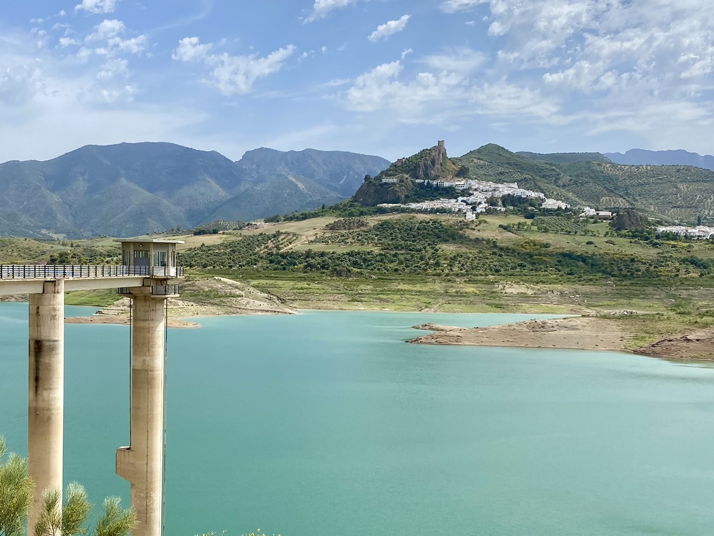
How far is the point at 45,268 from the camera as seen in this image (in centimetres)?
1833

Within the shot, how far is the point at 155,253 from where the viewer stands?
2145cm

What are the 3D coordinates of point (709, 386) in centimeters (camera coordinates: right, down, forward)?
(2455, 853, 5485)

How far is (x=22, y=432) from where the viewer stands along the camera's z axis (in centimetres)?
3021

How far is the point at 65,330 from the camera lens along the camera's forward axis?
7498cm

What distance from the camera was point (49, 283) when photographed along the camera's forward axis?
1752 centimetres

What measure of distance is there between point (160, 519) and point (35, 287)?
7.32 meters

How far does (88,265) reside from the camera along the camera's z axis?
69.6 ft

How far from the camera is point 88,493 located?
891 inches

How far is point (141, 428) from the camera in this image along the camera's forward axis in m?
19.7

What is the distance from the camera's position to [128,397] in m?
40.4

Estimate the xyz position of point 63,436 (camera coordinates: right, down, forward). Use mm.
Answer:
(-12302, 7049, 29584)

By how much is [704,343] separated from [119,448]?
203ft

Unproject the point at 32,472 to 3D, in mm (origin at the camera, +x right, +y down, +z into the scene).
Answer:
(-7639, 4803, 16441)
